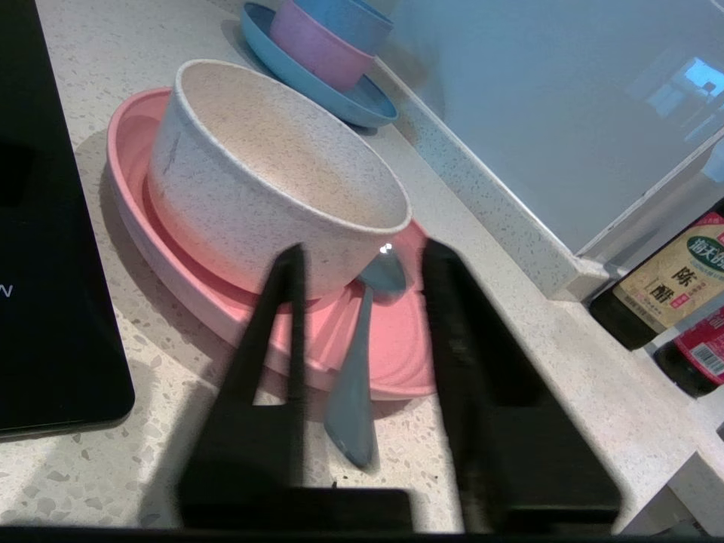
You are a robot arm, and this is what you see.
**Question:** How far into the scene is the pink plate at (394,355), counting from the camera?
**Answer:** 23.0 centimeters

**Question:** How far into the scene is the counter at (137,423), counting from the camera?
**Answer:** 14.2 centimeters

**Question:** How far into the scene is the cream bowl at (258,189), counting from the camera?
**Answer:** 16.6 centimeters

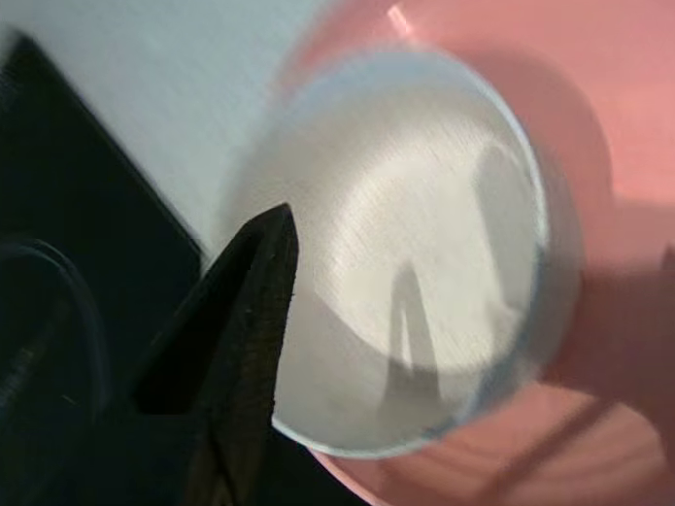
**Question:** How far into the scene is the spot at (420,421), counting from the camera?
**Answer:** 20.6 centimeters

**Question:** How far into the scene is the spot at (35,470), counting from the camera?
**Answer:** 35.9 centimeters

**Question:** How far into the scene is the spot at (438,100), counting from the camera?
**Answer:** 21.4 centimeters

